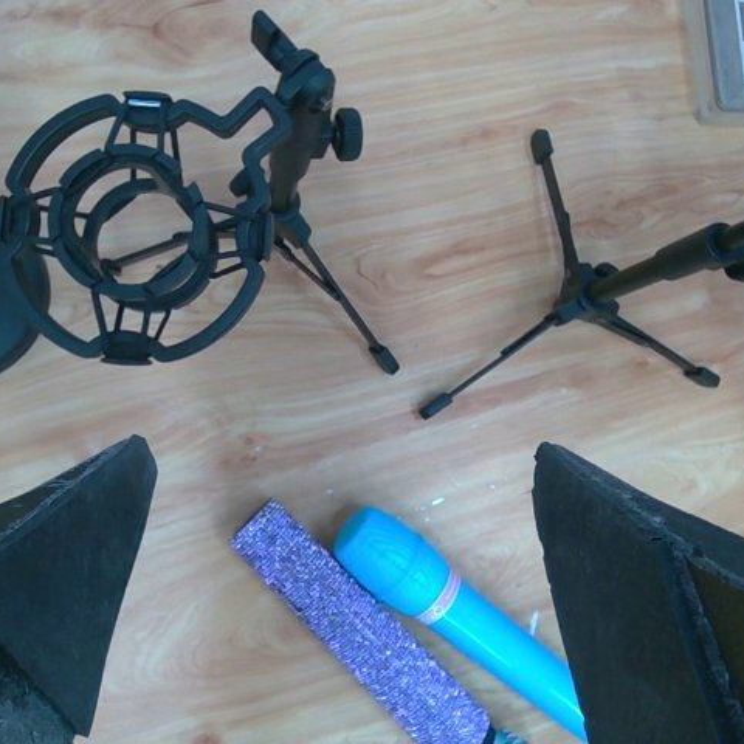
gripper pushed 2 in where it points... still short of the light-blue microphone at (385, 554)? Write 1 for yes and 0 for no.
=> 1
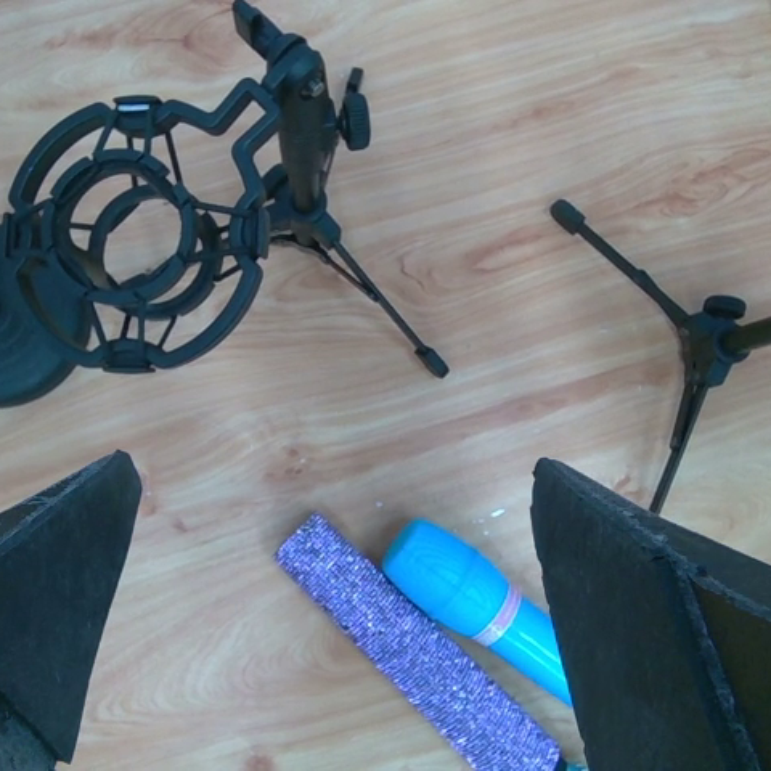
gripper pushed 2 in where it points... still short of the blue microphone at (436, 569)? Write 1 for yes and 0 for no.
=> 1
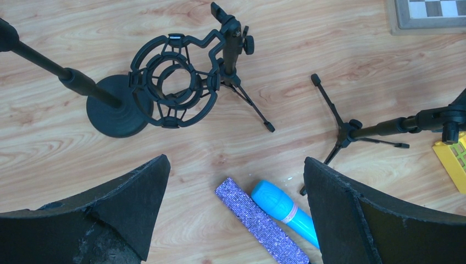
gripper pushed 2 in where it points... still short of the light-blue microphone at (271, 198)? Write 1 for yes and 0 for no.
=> 1
